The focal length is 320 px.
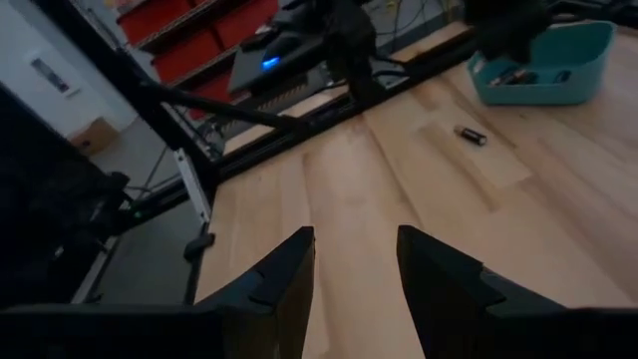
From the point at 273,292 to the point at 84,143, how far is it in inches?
200.77

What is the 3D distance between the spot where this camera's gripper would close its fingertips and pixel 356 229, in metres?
0.316

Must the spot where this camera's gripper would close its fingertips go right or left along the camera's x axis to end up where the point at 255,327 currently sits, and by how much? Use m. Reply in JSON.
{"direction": "left", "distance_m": 0.020}

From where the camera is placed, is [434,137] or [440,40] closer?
[434,137]

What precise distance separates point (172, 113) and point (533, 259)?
0.591 m

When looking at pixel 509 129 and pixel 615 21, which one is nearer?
pixel 509 129

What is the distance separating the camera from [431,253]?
8.1cm

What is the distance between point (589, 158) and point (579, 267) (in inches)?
5.42

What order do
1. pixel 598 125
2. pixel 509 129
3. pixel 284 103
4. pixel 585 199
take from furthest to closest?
1. pixel 284 103
2. pixel 509 129
3. pixel 598 125
4. pixel 585 199

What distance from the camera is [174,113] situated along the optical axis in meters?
0.605

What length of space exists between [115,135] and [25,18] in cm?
157.5

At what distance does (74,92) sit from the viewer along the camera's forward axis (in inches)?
166.63

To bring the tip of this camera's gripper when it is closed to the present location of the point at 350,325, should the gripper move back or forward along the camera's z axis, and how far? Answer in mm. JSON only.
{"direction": "forward", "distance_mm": 223}

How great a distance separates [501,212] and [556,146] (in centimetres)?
11.4

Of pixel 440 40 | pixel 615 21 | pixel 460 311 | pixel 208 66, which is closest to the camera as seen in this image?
pixel 460 311

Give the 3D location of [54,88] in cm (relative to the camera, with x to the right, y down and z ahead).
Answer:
(-343.6, -119.5, 412.3)

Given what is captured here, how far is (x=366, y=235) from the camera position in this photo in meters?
0.406

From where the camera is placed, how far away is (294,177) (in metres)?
0.574

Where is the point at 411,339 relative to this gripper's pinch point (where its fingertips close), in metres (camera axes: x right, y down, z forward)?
(0.072, 0.127, 0.187)

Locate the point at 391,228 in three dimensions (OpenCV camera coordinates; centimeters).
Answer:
(8.5, 5.8, 39.6)

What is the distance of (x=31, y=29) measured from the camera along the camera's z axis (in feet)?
12.683

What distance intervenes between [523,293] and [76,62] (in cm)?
537.7

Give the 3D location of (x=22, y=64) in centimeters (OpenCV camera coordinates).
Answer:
(-364.9, -142.5, 392.1)

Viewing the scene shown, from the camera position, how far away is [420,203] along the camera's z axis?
0.404 metres

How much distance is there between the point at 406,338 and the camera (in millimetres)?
298

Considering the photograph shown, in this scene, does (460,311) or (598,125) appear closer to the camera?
(460,311)

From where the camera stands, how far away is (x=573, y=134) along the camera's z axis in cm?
37.6
